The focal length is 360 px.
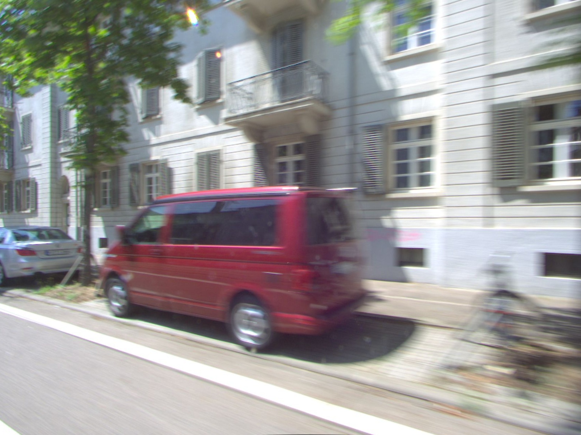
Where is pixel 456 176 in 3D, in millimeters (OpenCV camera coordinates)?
(3656, -864, 7677)

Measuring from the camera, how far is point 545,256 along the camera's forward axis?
6874 mm

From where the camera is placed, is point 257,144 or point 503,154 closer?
point 503,154

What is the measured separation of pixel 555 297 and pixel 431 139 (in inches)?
173

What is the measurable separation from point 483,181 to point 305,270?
534cm

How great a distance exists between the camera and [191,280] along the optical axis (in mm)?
4915

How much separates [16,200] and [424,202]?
74.2ft

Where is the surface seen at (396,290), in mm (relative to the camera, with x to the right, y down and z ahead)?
(2339, 1543, 7736)

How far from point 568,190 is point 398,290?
12.1 ft

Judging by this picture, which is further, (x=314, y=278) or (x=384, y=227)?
(x=384, y=227)

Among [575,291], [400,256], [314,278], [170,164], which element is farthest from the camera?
[170,164]

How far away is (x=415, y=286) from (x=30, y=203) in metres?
21.6

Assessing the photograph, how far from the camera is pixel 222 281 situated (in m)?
4.60

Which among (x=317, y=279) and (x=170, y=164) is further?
(x=170, y=164)

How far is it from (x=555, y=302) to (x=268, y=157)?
7909mm

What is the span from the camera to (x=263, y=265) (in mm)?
4214

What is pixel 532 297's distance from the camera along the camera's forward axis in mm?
6736

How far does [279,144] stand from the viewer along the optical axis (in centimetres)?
1091

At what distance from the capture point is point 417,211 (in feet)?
27.6

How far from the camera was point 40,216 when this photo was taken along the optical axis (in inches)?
755

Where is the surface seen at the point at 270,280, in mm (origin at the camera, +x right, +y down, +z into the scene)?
(-228, 696, 4118)

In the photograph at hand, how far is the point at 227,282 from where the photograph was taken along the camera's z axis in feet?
14.7

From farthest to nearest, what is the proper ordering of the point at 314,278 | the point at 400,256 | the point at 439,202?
the point at 400,256
the point at 439,202
the point at 314,278
